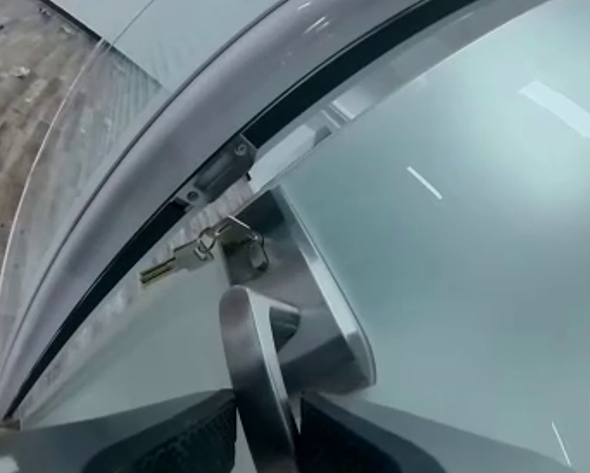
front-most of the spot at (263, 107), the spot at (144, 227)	the spot at (263, 107)
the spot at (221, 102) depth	15.4 centimetres
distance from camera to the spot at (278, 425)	8.2 centimetres
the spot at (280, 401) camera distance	8.6 centimetres
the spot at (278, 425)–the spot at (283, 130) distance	16.8 centimetres
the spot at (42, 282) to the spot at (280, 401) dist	30.1 centimetres
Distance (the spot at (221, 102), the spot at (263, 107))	2.7 centimetres
